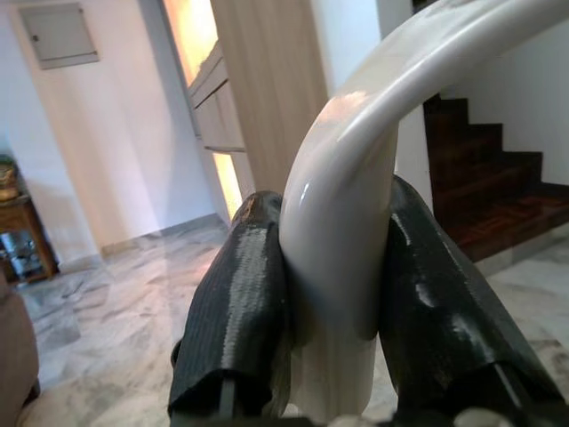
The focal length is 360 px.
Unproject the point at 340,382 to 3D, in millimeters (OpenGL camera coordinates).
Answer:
(13, -40, -81)

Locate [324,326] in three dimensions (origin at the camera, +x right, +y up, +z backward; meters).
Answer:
(0.008, -0.024, -0.070)

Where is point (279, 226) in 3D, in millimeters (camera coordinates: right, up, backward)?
(-1, -4, -71)

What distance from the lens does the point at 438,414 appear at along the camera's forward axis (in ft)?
0.23

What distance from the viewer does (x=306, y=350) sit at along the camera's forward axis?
0.07 m

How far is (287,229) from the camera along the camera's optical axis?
65 mm

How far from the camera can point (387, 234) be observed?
0.07m

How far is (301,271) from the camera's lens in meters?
0.07

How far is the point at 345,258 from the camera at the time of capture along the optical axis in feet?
0.20

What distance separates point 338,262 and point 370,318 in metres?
0.02

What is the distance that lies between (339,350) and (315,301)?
0.01m

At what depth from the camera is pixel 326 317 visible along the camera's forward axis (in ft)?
0.23

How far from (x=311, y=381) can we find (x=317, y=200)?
0.150ft

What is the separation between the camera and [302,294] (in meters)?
0.07

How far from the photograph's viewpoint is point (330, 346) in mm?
72

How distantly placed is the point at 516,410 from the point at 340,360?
3.3cm
